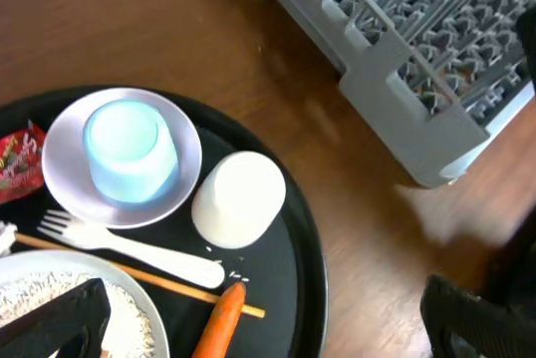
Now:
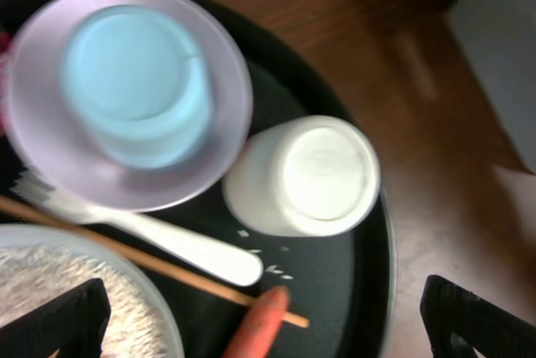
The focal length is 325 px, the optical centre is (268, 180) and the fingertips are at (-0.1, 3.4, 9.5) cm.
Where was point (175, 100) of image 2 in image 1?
[153, 149]
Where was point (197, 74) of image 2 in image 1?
[164, 134]
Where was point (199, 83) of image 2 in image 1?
[166, 139]
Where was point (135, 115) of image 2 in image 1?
[129, 158]
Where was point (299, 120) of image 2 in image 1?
[229, 155]
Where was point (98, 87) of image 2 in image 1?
[106, 143]
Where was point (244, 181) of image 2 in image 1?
[202, 204]
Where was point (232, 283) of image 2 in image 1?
[203, 287]
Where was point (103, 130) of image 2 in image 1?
[111, 168]
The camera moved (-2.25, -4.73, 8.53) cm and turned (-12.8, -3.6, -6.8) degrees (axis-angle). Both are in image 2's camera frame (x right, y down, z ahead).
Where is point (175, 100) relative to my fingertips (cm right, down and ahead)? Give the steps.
Same point in image 1: (153, 149)
Lens distortion: small
Without the rotation = (153, 149) rotated by (12.8, 3.6, 6.8) degrees = (179, 61)
Parallax in y = 61 - 100 = -39 px
Pixels from centre = 61 - 180 = -119 px
Depth = (focal length × move down - pixels from centre × move ahead) / parallax = (325 × (-4.73) - (-119) × 8.53) / (-39) = (-1537.25 - (-1015.07)) / (-39) = -522.18 / (-39) = 13.4 cm
Right of the camera = (x - centre x) × depth / focal length = (175 - 268) × 13.4 / 325 = -3.8 cm
Down from the camera = (y - centre y) × depth / focal length = (100 - 180) × 13.4 / 325 = -3.3 cm
Offset = (right, down, depth) - fingertips = (-3.8, -3.3, 13.4) - (-0.1, 3.4, 9.5) = (-3.7, -6.7, 3.9) cm
If I closed now, would that point be between the fingertips? no
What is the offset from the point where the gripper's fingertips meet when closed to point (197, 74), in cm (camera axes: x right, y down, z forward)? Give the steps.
Same point in image 1: (164, 134)
Lens distortion: small
Without the rotation = (164, 134) rotated by (12.8, 3.6, 6.8) degrees = (191, 46)
Parallax in y = 46 - 74 = -28 px
Pixels from centre = 46 - 180 = -134 px
Depth = (focal length × move down - pixels from centre × move ahead) / parallax = (325 × (-4.73) - (-134) × 8.53) / (-28) = (-1537.25 - (-1143.02)) / (-28) = -394.23 / (-28) = 14.1 cm
Right of the camera = (x - centre x) × depth / focal length = (197 - 268) × 14.1 / 325 = -3.1 cm
Down from the camera = (y - centre y) × depth / focal length = (74 - 180) × 14.1 / 325 = -4.6 cm
Offset = (right, down, depth) - fingertips = (-3.1, -4.6, 14.1) - (-0.1, 3.4, 9.5) = (-3.0, -8.0, 4.6) cm
If I closed now, would that point be between the fingertips? no
